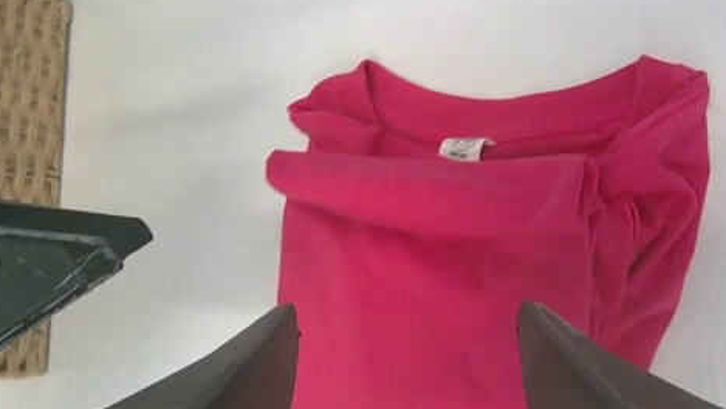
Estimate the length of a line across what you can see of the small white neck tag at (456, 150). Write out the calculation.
Actual size ≈ 2.6 cm
Edges: (438, 150), (482, 150)
Size in the image = 482 - 438 = 44 px
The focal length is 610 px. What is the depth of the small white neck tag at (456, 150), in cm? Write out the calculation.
Depth = focal length × actual size / size in the image = 610 × 2.6 / 44 = 36.0 cm
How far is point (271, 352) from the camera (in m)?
0.12
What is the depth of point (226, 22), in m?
0.48
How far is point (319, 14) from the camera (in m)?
0.43
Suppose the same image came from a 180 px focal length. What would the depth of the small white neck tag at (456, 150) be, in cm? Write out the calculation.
Depth = focal length × actual size / size in the image = 180 × 2.6 / 44 = 10.6 cm
